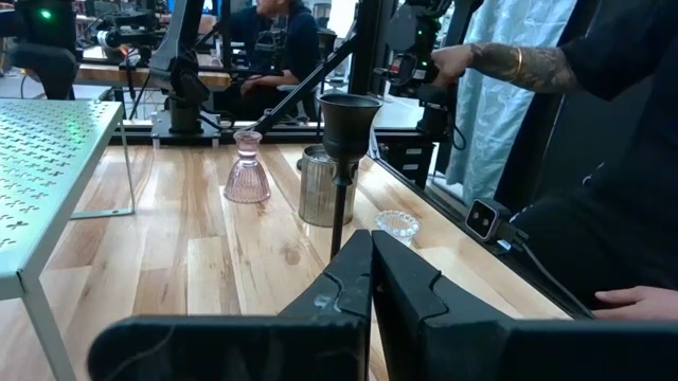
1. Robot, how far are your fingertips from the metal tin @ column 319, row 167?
The metal tin @ column 319, row 167 is 0.341m away.
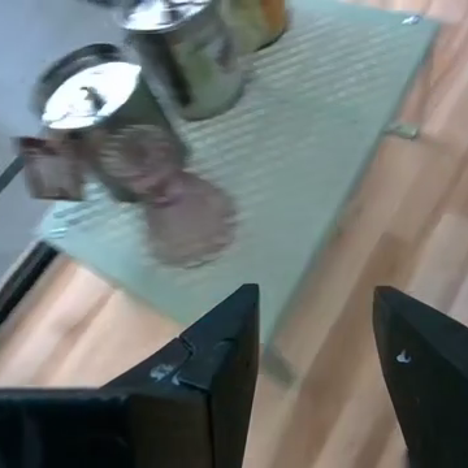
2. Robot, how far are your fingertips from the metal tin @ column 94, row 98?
The metal tin @ column 94, row 98 is 0.224m away.
